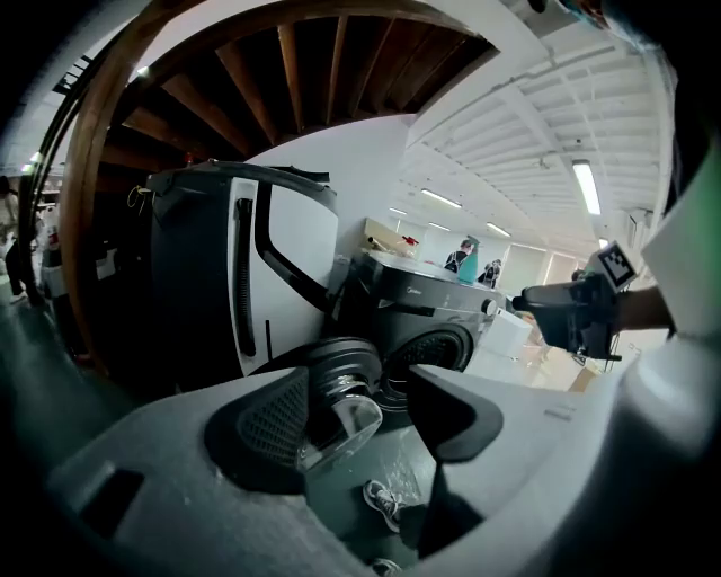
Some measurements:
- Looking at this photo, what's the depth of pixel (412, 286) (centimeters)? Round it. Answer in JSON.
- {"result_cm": 49}
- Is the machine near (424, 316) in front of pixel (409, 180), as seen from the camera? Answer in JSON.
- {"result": true}
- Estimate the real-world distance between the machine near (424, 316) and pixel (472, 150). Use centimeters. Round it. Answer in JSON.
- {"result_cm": 282}
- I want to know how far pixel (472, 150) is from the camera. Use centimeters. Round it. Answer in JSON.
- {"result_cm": 182}
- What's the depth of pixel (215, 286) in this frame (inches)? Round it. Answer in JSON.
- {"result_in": 16}
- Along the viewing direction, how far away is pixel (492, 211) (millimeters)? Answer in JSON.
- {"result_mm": 3613}
